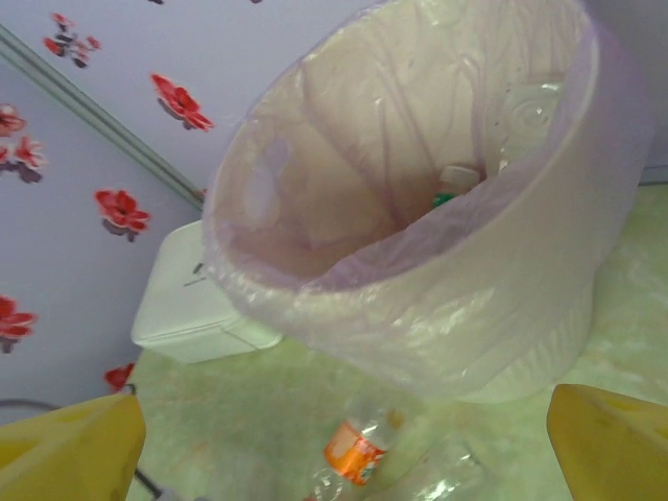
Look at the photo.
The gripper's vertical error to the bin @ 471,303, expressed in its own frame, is 2.8 cm down.
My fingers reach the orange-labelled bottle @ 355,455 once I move 1.6 cm right, 27.8 cm down and 20.8 cm forward.
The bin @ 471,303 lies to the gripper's right.
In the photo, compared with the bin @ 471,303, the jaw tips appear lower.
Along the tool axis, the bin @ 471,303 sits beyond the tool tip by 9.1 cm.
